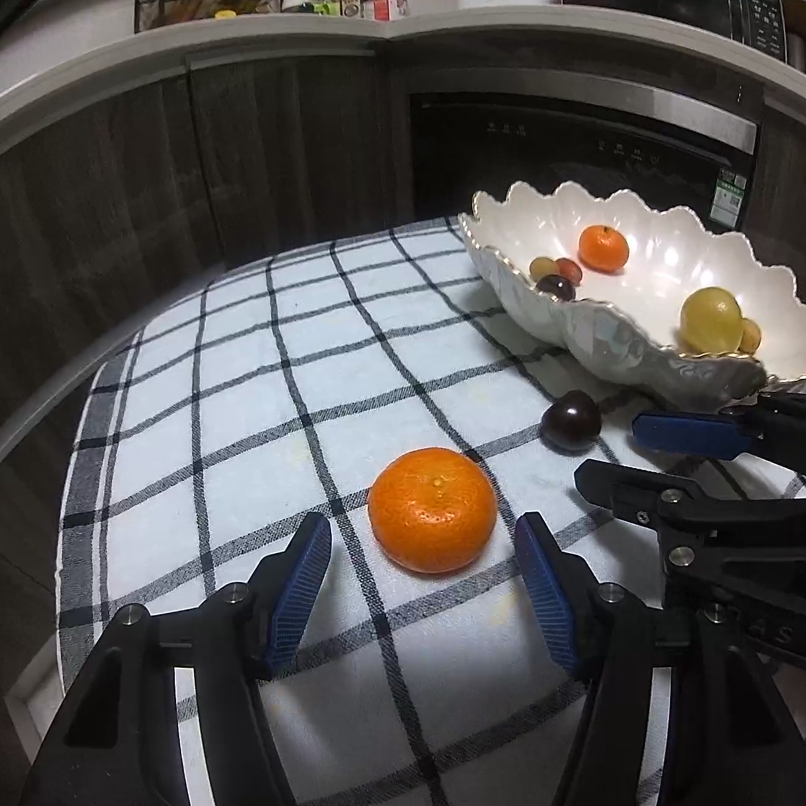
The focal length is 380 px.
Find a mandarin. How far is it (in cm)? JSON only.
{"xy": [433, 504], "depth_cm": 11.6}
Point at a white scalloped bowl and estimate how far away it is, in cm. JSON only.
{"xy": [619, 328], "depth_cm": 13.3}
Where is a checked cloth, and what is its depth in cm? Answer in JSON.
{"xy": [260, 404], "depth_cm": 19.2}
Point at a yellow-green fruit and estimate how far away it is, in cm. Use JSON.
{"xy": [712, 325], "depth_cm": 17.9}
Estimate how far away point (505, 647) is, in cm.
11.1
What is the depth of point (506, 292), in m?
0.179
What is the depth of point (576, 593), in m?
0.074
